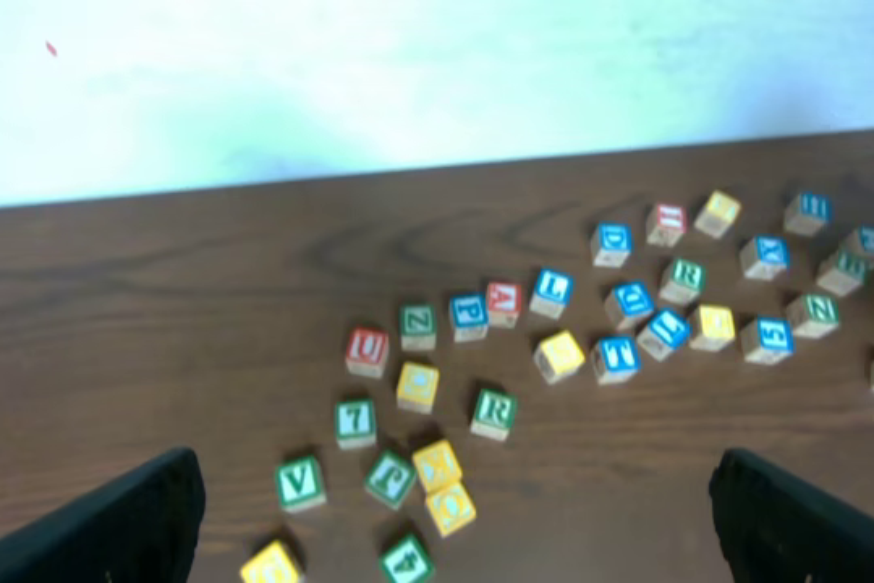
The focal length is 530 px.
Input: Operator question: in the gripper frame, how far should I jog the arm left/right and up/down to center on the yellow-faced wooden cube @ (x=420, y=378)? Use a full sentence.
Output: Move the gripper 0.028 meters to the left and 0.184 meters down.
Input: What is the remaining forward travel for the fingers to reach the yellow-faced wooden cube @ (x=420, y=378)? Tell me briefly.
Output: 0.290 meters along the approach axis.
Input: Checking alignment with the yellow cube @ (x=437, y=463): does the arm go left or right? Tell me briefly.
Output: Easy: left.
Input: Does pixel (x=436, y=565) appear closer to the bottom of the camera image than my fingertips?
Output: Yes.
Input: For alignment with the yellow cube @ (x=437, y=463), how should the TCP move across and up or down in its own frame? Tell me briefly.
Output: You'd move 0.012 meters to the left and 0.225 meters down.
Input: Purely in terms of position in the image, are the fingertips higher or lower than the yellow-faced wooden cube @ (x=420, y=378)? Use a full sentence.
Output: The fingertips are lower in the image.
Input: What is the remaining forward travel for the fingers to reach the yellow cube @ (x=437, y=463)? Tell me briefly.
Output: I'd say 0.235 meters.
